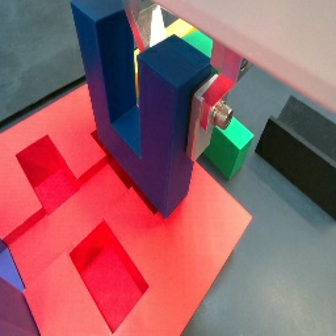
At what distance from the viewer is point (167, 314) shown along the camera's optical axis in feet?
0.47

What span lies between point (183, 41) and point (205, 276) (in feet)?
0.42

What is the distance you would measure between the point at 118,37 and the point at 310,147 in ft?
0.76

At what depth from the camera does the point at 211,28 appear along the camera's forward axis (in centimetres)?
7.3

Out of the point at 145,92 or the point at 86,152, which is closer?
the point at 145,92

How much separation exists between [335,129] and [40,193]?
15.33 inches

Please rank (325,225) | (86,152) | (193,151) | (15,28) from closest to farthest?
(193,151), (86,152), (325,225), (15,28)

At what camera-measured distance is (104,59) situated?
0.15m

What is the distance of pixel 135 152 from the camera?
0.573 ft

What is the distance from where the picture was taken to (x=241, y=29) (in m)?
0.07

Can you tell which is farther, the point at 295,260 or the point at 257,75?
the point at 257,75

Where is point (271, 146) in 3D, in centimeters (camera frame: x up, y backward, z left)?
(2.3, -27.7, -14.5)

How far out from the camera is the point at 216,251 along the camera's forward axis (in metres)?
0.17

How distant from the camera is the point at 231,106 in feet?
1.14

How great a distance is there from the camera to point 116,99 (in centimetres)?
18.1

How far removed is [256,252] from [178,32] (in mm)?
319

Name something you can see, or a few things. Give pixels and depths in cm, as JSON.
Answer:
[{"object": "board", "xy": [197, 249], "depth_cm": 16.9}]

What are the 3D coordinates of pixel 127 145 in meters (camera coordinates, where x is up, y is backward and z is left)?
(0.016, -0.179, 0.031)
